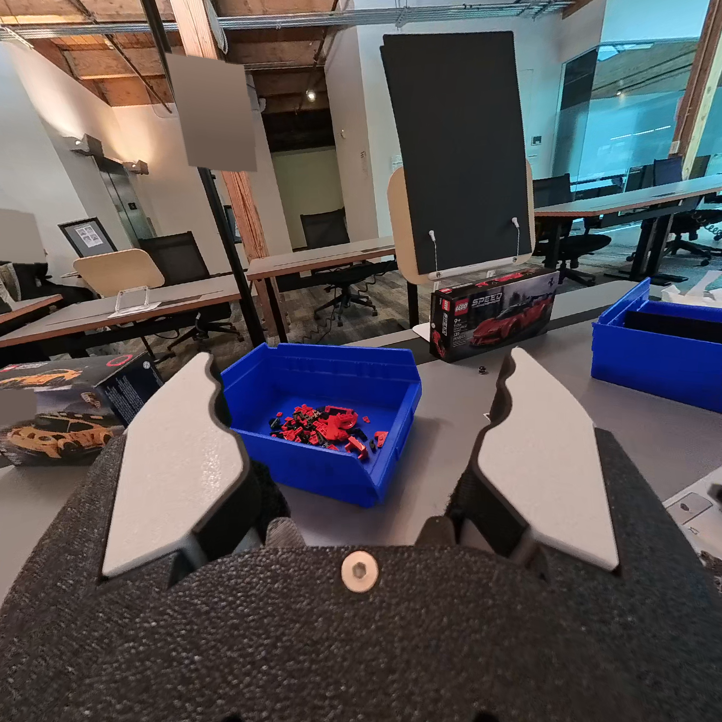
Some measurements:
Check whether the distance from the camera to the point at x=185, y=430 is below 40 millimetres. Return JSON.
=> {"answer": false}
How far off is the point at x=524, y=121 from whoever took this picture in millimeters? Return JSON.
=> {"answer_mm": 4641}
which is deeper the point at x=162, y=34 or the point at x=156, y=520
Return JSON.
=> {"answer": "point at x=162, y=34"}
